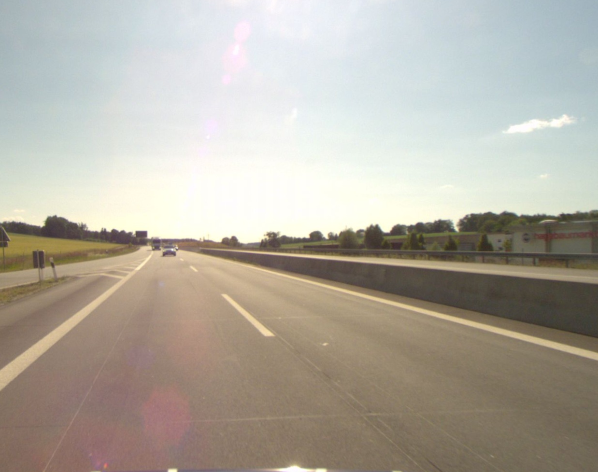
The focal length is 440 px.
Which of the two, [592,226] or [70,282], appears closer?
[70,282]

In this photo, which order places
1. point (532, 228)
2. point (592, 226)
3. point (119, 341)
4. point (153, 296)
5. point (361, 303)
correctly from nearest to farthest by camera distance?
point (119, 341), point (361, 303), point (153, 296), point (592, 226), point (532, 228)

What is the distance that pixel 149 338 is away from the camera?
289 inches

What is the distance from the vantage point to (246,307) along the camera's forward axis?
11146 millimetres

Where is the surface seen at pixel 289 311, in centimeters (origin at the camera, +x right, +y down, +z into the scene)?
(-35, 177, 1060)

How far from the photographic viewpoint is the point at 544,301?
8.94 m

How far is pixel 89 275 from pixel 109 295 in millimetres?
9542

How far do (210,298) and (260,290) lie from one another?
95.0 inches

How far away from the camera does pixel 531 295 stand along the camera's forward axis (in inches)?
362

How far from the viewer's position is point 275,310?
10.7 meters

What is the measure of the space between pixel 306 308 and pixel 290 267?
12737 millimetres

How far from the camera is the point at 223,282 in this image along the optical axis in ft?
59.7

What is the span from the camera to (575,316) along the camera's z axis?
8.34 m

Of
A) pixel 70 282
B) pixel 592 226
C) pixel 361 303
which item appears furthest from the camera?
pixel 592 226

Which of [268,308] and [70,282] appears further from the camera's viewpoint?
[70,282]

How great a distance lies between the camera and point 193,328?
826cm

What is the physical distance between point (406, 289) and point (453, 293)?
6.36 feet

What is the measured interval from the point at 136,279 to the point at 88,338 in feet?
42.8

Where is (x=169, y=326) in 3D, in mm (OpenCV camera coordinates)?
(-2616, 1811, 8417)

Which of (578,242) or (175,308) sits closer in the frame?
(175,308)

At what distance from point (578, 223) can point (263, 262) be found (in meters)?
66.2

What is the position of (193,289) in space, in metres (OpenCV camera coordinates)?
(-3.84, 1.91, 15.32)

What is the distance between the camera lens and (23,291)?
552 inches
